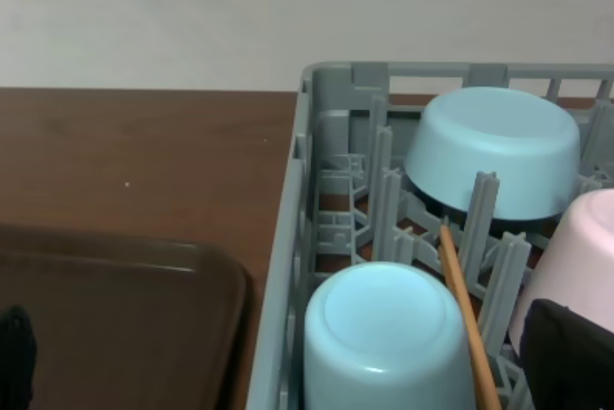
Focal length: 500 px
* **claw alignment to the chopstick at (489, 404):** right: 10.3 cm, down: 12.7 cm
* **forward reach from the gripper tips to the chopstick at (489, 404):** 9.2 cm
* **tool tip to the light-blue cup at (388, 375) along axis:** 4.4 cm
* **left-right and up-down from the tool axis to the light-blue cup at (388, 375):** right: 3.8 cm, down: 5.6 cm
